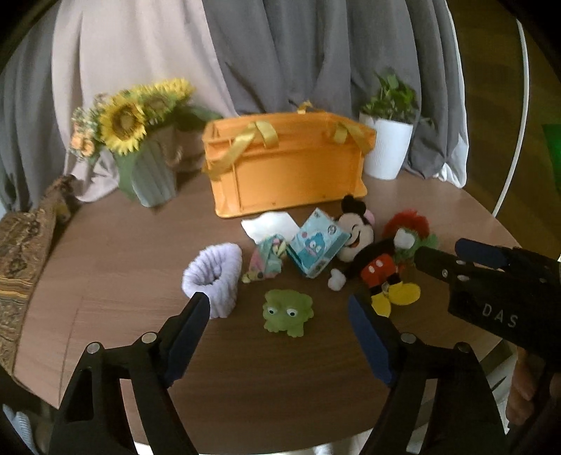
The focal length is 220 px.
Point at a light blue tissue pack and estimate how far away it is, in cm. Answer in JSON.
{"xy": [315, 247], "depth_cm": 24.4}
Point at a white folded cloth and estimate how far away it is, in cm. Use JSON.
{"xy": [268, 224], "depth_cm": 33.5}
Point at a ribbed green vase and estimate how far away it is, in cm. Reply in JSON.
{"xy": [153, 178], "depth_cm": 37.2}
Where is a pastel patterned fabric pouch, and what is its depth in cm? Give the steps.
Position in the image: (267, 261)
Endpoints: (259, 280), (279, 234)
Size in the image = √((279 - 259)² + (280 - 234)²) = 50 px
True size ≈ 5.9 cm
Distance = focal length × true size / size in the image = 220 × 5.9 / 50 = 26.0 cm
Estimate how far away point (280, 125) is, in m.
0.43
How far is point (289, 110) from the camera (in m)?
0.49
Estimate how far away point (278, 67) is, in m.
0.39
